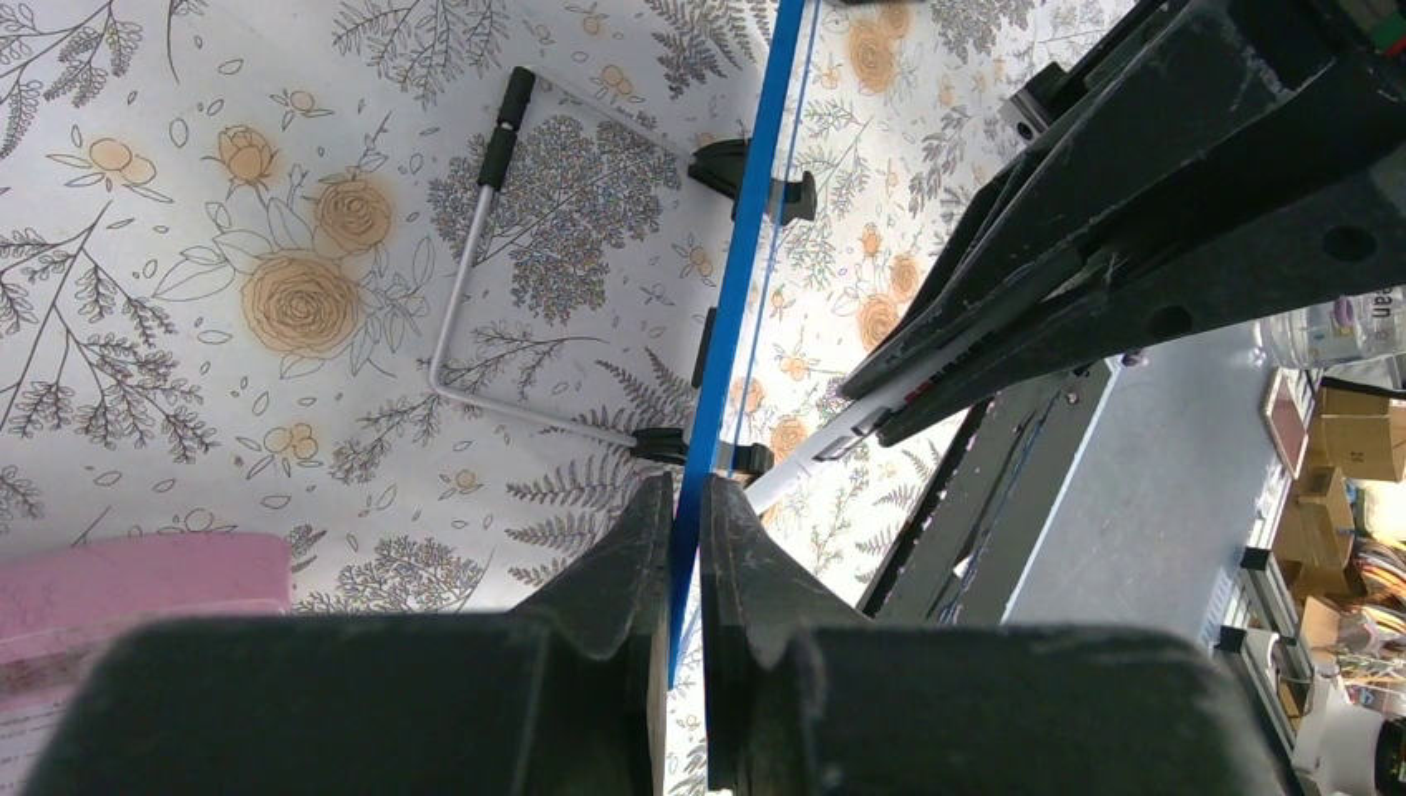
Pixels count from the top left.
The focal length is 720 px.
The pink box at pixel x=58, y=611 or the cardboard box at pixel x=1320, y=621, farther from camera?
the cardboard box
